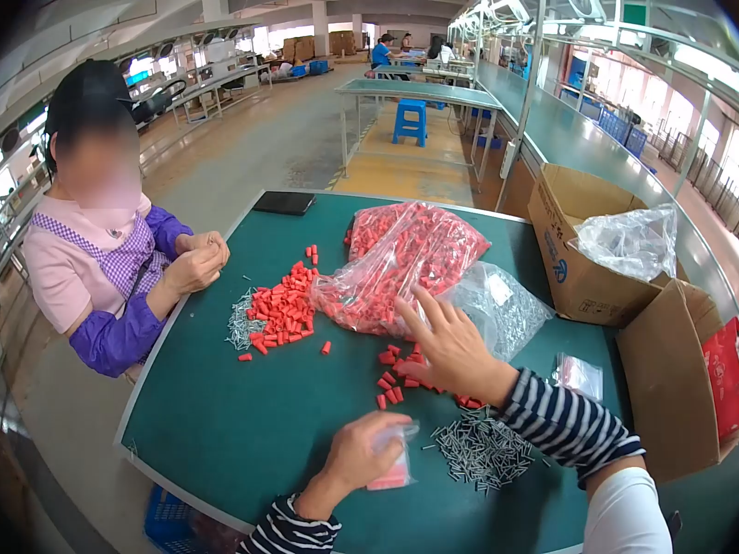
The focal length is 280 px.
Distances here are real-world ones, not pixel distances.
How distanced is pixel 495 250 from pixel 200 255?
608mm

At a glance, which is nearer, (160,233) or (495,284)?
(495,284)

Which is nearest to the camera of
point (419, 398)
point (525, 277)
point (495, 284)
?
point (419, 398)

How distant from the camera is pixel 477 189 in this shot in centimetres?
205.5

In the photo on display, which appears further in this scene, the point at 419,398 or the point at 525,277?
the point at 525,277

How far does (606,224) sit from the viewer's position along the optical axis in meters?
0.385

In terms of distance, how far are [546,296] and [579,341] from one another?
123 millimetres

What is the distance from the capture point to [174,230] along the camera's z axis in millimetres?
579

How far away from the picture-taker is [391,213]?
24.13 inches

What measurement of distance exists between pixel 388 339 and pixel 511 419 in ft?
0.809

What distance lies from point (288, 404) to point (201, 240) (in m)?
0.390

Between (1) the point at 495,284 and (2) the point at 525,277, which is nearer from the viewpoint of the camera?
(1) the point at 495,284

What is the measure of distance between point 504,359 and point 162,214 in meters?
0.847

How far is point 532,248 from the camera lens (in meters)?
0.624

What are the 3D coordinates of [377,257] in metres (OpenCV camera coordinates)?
(0.014, -0.036, 0.517)

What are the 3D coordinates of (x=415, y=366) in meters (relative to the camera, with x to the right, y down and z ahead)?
(0.059, 0.115, 0.348)

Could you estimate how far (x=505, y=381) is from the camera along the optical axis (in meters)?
0.278

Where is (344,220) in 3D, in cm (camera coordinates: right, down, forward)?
(-6.1, -13.7, 67.5)

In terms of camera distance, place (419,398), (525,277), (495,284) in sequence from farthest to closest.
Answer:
(525,277) > (495,284) > (419,398)

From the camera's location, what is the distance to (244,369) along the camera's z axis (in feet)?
1.407

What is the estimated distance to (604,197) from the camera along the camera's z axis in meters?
0.588

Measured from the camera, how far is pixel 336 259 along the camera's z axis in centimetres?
59.2

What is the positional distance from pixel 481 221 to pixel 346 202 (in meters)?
0.353
